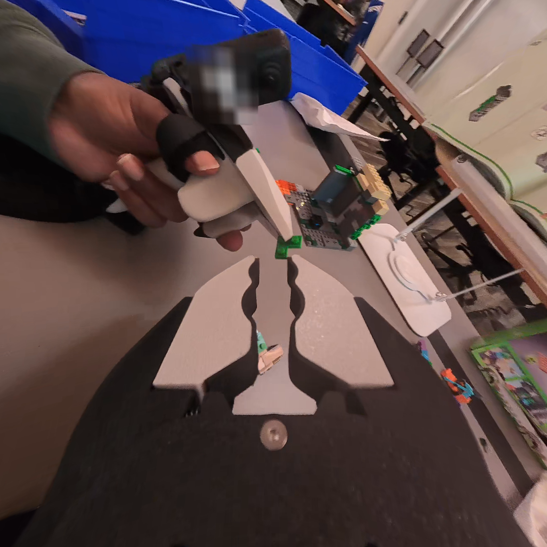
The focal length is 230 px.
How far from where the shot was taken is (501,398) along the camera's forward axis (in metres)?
0.38

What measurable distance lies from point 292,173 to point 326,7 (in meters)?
3.52

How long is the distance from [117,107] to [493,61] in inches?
216.18

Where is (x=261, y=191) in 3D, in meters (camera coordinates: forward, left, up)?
(0.135, 0.007, 0.049)

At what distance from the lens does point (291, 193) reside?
1.253 feet

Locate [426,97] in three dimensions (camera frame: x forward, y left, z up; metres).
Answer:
(4.038, -2.690, 3.091)

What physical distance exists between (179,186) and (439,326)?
45.7 cm

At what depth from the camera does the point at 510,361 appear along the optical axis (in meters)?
0.37

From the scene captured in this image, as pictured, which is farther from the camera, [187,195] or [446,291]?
[446,291]

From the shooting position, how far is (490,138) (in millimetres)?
306

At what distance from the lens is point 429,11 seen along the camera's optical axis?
3587 mm

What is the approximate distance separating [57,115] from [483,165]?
0.46 metres

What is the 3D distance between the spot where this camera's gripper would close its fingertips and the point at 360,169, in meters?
0.30

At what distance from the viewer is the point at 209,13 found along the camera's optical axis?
12.94 inches

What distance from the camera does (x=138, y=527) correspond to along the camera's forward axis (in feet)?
0.12

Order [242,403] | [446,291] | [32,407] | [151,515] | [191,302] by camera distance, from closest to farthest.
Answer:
[151,515] → [191,302] → [32,407] → [242,403] → [446,291]

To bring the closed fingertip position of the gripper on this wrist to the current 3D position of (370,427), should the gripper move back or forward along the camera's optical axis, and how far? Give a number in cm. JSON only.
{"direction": "back", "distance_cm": 9.3}

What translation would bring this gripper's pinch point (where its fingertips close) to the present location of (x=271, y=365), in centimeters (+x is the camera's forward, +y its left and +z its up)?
(6.4, 0.2, -9.2)

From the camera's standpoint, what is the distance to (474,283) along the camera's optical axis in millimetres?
2592

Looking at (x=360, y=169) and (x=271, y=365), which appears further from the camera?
(x=360, y=169)

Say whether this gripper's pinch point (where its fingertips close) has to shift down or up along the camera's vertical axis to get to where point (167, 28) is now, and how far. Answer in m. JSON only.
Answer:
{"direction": "up", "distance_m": 0.315}

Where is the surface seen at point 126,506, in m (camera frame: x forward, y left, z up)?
(0.040, 0.026, -0.041)

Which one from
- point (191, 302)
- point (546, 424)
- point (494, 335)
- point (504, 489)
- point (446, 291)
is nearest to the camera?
point (191, 302)

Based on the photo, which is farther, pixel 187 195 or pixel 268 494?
pixel 187 195

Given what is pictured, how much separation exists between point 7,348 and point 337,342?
0.665 feet

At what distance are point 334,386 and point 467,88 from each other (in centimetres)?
50.2

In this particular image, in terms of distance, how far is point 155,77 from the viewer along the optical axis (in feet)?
0.56
